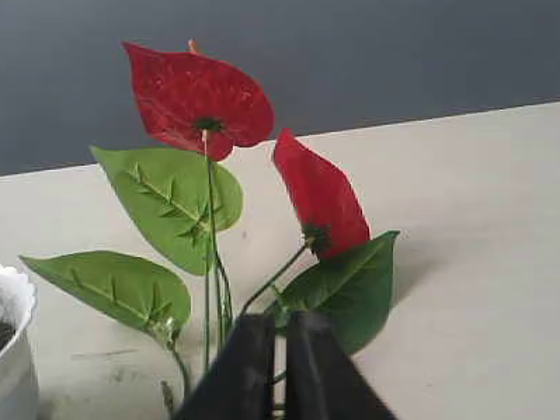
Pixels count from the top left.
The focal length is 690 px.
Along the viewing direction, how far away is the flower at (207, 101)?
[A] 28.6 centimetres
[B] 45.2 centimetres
B
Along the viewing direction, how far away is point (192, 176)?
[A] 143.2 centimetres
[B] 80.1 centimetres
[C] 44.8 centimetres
C
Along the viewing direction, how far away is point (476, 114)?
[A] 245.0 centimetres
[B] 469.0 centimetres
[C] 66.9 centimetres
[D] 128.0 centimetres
C
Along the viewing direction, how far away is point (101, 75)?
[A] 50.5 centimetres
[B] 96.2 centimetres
B
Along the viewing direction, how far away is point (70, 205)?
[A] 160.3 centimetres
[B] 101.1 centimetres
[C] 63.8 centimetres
C
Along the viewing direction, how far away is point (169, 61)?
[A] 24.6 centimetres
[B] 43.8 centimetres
B
